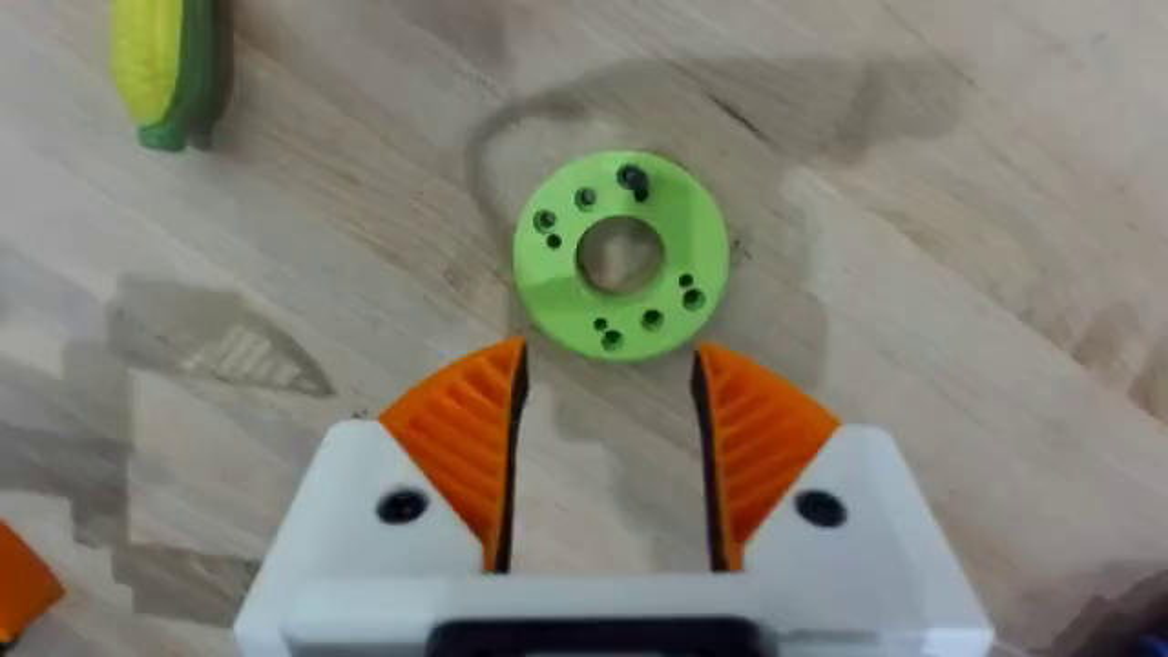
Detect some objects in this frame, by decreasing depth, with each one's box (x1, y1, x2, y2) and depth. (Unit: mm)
- green plastic ring: [513, 151, 730, 361], 279 mm
- yellow toy corn: [110, 0, 232, 151], 249 mm

